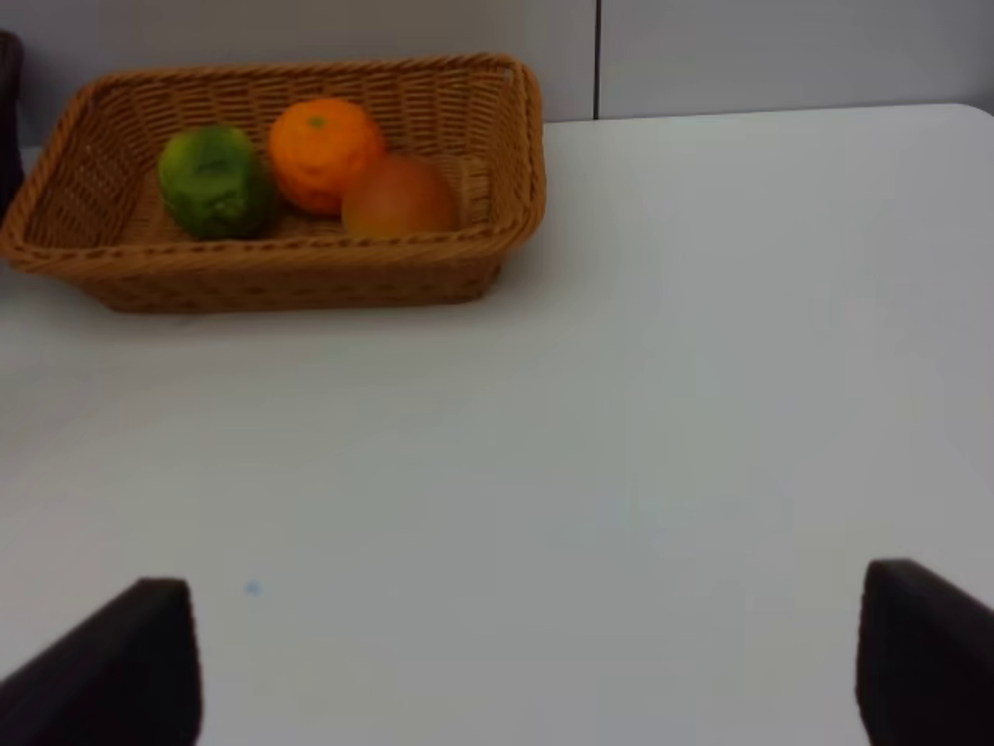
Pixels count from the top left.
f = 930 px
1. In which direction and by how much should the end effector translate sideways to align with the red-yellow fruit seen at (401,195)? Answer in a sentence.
I'd say 0.054 m to the left.
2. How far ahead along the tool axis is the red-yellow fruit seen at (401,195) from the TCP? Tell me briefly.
0.419 m ahead.
